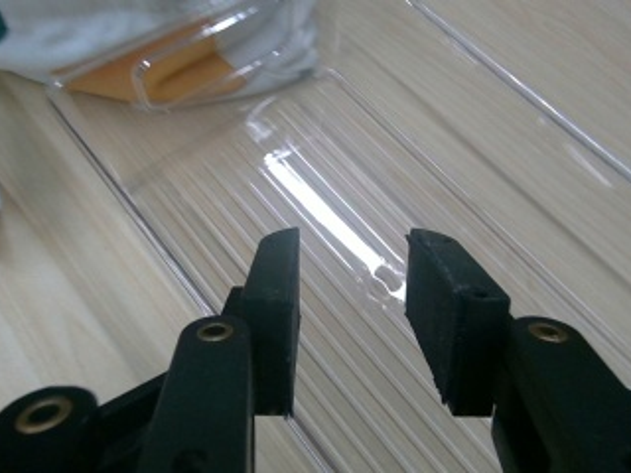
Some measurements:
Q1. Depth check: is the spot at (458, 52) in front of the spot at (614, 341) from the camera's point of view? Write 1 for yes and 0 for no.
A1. 0

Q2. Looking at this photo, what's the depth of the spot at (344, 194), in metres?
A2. 0.239 metres

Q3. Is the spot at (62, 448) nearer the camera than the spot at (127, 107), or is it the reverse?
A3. the spot at (62, 448)

